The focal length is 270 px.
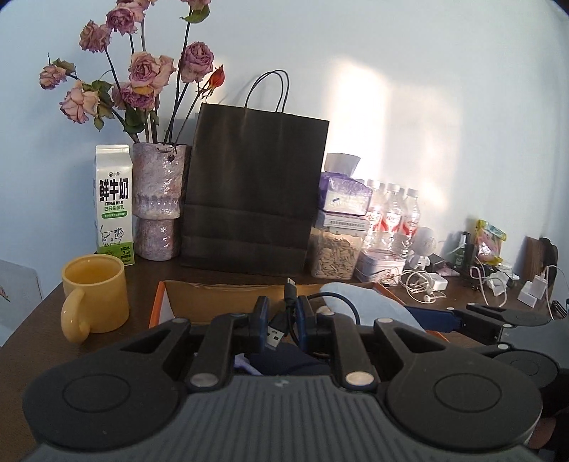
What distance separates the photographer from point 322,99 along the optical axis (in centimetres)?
56.2

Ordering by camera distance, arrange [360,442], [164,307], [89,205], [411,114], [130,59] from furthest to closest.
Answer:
[411,114]
[89,205]
[130,59]
[164,307]
[360,442]

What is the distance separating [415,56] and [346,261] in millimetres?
611

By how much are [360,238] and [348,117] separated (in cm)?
29.4

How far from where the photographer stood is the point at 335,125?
0.587 m

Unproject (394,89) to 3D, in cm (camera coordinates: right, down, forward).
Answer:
(29.4, -38.9, 57.3)

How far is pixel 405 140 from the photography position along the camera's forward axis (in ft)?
2.040

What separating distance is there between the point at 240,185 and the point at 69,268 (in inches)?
13.37

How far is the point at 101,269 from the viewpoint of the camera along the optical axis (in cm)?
32.1

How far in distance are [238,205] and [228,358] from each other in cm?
45.6

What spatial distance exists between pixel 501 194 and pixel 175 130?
1073mm

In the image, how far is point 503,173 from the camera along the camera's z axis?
704 millimetres

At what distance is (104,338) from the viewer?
0.272 metres

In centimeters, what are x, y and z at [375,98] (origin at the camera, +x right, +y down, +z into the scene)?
(23.5, -34.9, 57.6)

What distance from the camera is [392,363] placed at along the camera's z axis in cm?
6.9

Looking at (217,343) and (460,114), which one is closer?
(217,343)

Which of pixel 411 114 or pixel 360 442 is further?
pixel 411 114

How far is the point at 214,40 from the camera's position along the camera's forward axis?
1.566ft

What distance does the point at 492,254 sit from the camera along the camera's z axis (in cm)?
74.0

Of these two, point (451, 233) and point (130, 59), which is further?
point (451, 233)

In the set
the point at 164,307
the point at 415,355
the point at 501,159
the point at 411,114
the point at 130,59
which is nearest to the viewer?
the point at 415,355

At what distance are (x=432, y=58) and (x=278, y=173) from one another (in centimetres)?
60.4

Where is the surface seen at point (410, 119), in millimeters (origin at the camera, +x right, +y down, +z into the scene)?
(347, -318, 605)
